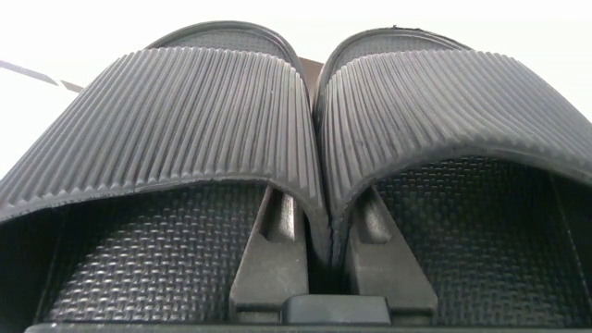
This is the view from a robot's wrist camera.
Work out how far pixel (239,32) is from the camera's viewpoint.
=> Approximately 13.6 cm.
